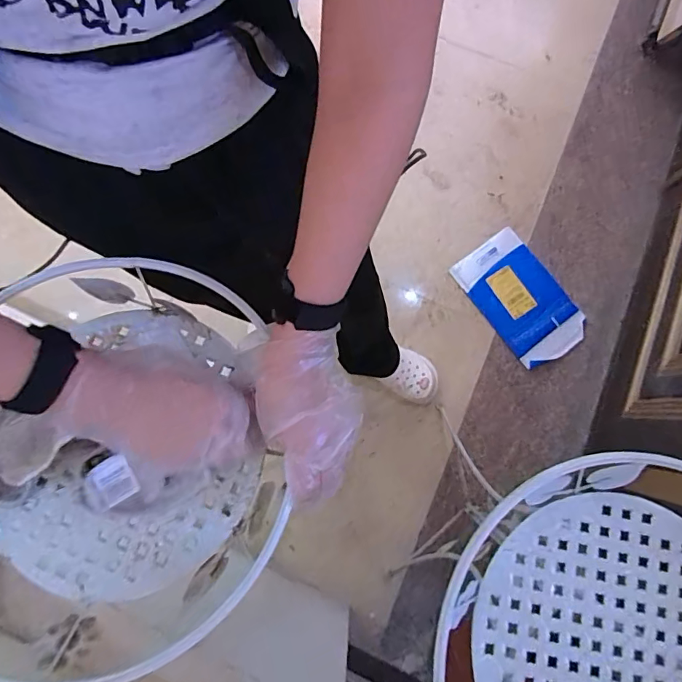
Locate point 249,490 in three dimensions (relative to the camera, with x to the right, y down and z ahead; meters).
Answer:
(-0.081, 0.134, 0.465)

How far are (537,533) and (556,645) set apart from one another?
0.09 metres

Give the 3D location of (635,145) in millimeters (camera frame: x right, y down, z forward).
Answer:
(868, -576, 1223)

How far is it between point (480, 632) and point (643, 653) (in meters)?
0.14

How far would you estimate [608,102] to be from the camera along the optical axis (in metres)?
1.28

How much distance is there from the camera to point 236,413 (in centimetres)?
40.6

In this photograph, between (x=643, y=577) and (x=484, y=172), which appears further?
(x=484, y=172)

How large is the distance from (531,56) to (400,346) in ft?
3.47

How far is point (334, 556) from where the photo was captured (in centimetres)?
114.5

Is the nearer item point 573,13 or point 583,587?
point 583,587

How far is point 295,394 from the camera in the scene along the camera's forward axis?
380 mm

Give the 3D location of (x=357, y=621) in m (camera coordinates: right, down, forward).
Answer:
(0.047, 0.604, 1.119)

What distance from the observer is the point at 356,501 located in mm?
1159

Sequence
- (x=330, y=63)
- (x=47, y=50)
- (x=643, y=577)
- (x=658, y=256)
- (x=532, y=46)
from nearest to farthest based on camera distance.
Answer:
(x=330, y=63), (x=47, y=50), (x=643, y=577), (x=658, y=256), (x=532, y=46)

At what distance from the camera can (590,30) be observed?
132.4 centimetres

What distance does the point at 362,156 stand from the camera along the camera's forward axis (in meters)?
0.27

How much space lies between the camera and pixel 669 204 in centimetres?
114.6

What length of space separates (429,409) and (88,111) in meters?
1.00

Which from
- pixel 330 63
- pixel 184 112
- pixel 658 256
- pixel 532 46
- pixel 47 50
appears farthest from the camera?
pixel 532 46

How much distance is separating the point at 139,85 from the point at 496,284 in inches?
41.32

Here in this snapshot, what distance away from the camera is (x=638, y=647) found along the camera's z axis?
16.67 inches

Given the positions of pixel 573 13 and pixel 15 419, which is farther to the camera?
pixel 573 13

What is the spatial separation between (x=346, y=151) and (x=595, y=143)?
1.33 m
